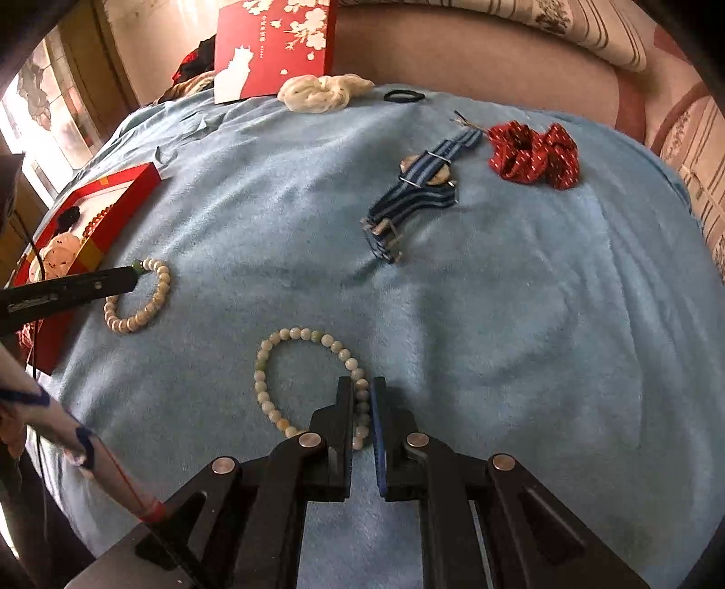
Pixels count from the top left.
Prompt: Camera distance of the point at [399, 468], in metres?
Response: Roughly 0.068m

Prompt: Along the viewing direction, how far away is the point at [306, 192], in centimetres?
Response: Roughly 18.9cm

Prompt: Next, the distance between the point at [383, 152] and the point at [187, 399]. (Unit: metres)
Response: Roughly 0.228m

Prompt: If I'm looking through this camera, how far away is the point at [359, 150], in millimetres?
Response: Roughly 204mm

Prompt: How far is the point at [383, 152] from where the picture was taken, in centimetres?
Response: Roughly 20.7cm

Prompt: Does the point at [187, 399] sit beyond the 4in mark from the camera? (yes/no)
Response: Yes

